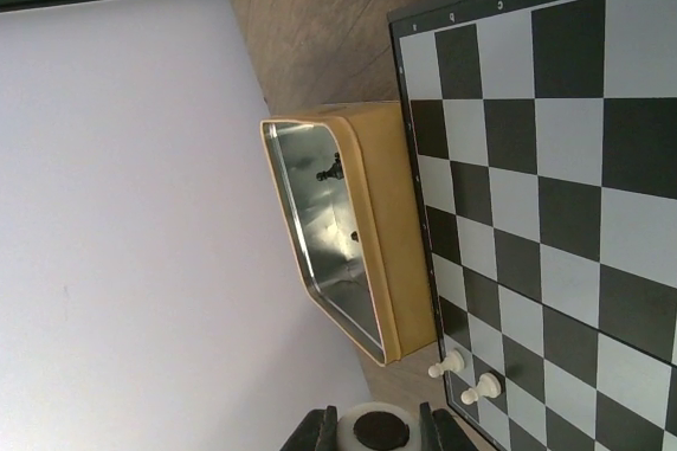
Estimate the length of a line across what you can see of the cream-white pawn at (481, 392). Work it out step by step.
True size ~ 2.3 cm
Opposite edges: (469, 404), (496, 379)
Size in pixels = sqrt((496 - 469)**2 + (404 - 379)**2) = 37 px
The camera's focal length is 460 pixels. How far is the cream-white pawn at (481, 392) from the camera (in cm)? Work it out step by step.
Depth = focal length * true size / size in pixels = 460 * 2.3 / 37 = 28.6 cm
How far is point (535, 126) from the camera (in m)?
0.19
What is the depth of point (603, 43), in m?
0.15
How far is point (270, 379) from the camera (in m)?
0.64
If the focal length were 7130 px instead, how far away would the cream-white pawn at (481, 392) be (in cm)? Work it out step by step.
Depth = focal length * true size / size in pixels = 7130 * 2.3 / 37 = 443.2 cm
